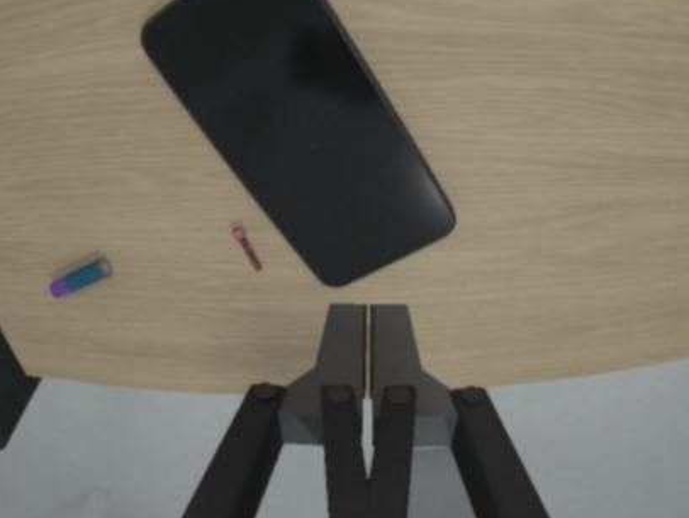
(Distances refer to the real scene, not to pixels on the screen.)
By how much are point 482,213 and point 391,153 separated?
5.7cm

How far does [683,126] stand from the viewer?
7.98 inches

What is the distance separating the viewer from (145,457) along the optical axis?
178.5 cm

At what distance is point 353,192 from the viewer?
218mm

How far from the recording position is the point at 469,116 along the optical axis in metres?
0.205

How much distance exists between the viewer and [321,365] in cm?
11.2

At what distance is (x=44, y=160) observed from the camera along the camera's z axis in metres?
0.220

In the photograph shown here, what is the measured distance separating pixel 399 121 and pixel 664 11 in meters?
0.131

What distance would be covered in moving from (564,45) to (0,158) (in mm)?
277

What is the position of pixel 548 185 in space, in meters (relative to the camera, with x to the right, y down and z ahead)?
(0.096, -0.033, 0.224)

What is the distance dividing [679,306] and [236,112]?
27.9 cm

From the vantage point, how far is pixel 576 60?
7.41 inches

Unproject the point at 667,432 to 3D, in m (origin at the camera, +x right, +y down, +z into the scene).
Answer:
(1.297, 0.753, 1.716)

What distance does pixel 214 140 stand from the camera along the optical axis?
205 mm

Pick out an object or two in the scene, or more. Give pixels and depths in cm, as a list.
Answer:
- bolt (243, 242): 23.9 cm
- battery (80, 277): 24.9 cm
- phone (297, 114): 19.8 cm
